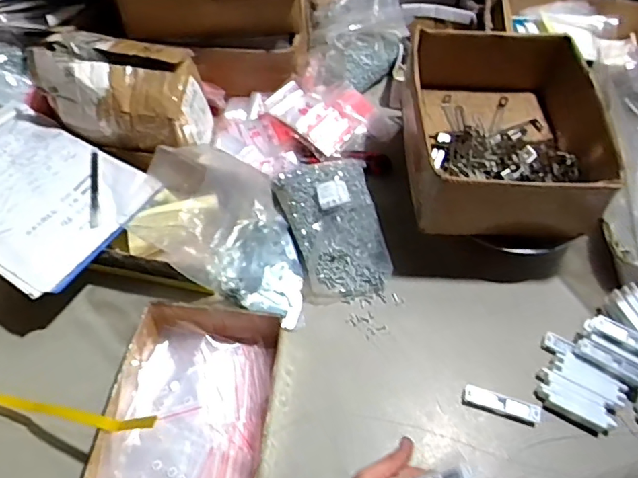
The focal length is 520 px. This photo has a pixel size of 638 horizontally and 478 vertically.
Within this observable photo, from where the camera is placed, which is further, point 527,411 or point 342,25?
point 342,25

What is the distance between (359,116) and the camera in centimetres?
91.4

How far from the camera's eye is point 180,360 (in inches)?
25.82

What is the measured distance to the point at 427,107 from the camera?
0.863 meters

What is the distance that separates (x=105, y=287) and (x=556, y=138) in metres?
0.720

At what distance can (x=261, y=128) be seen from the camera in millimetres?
884

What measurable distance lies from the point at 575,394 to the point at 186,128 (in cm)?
65.7

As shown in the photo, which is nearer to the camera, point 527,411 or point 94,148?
point 527,411

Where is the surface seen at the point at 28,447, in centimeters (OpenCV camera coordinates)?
(-33.7, 24.2, 62.1)

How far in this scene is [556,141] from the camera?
32.01 inches

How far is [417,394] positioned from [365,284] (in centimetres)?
17.1

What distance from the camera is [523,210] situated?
685 millimetres

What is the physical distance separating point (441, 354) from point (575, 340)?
18.2 centimetres

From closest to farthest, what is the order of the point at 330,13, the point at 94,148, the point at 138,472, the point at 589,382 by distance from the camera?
the point at 138,472
the point at 589,382
the point at 94,148
the point at 330,13

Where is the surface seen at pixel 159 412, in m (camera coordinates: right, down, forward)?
(-0.187, 0.204, 0.622)

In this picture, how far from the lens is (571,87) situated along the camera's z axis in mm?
757

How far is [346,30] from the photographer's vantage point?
0.939 metres

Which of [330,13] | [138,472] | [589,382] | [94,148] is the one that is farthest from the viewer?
[330,13]

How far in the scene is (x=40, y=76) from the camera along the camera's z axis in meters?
0.740

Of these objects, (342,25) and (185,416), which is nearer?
(185,416)

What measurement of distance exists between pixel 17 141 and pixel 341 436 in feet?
2.062

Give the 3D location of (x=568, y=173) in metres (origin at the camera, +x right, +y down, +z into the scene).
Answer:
(0.360, -0.095, 0.736)

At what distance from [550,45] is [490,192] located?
319mm
